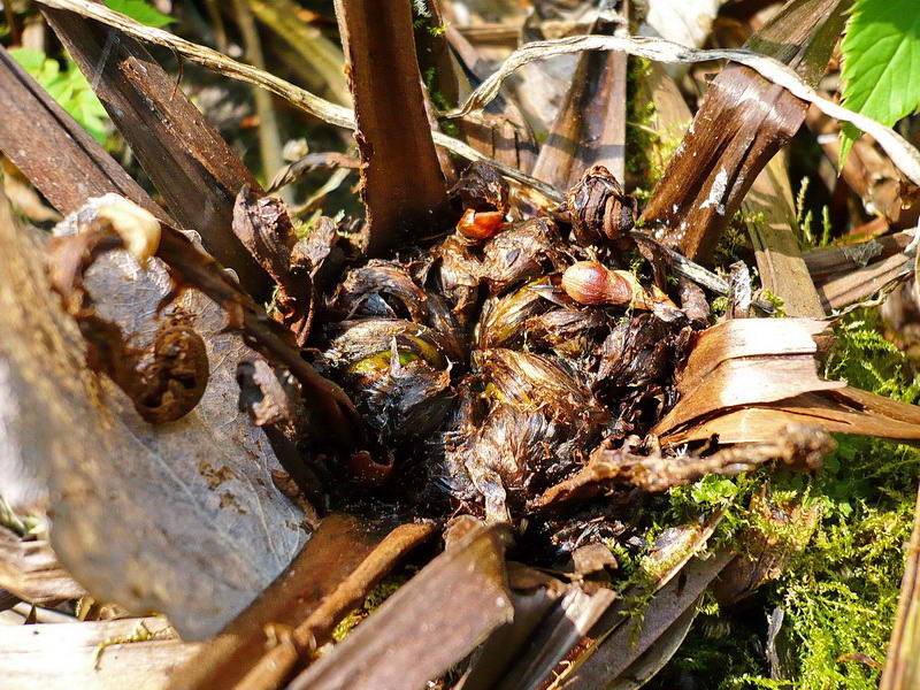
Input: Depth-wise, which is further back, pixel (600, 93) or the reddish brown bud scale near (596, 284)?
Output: Pixel (600, 93)
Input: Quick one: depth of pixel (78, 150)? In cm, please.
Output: 21.3cm
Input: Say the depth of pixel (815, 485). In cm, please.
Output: 21.4cm
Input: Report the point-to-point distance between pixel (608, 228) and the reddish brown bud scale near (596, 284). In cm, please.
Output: 1.2cm
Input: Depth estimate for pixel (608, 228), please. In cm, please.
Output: 21.9cm
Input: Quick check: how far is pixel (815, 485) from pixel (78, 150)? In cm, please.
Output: 16.4cm
